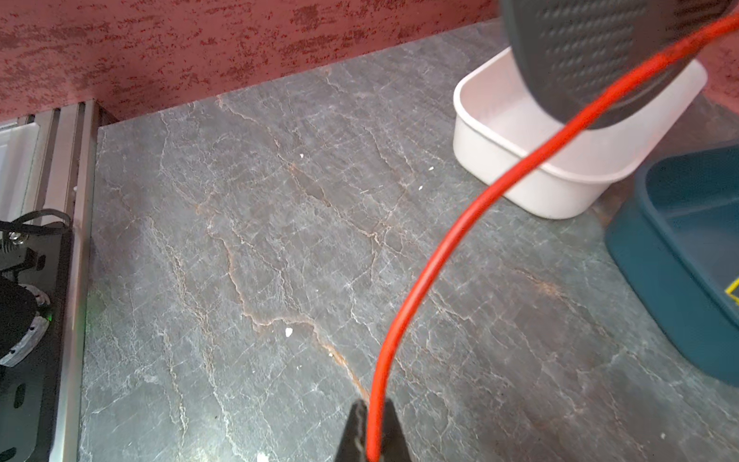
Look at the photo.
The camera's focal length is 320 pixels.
**How much farther from the viewer is the spot at pixel (308, 160) than the spot at pixel (607, 392) in centimeters? Answer in JSON.**
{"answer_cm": 13.4}

**Compute the depth of the spot at pixel (207, 385) in camera coordinates. Give it in centimeters. Answer in JSON.**
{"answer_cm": 22.9}

**Between the spot at pixel (90, 234) and the spot at pixel (655, 387), which is at greater depth? Answer in JSON.**
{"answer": "spot at pixel (90, 234)"}

**Give me the depth of the teal plastic tray at (683, 301). Give it in centimeters. Answer in JSON.**
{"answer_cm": 21.4}

**I'm trying to figure out how much farther back the spot at pixel (328, 153) is than the spot at pixel (324, 275). Any idea in centimeters? Answer in JSON.**
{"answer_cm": 8.5}

**How much is the distance from the teal plastic tray at (683, 301) to the spot at pixel (655, 387) in centimeters? Answer in JSON.**
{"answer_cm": 6.0}

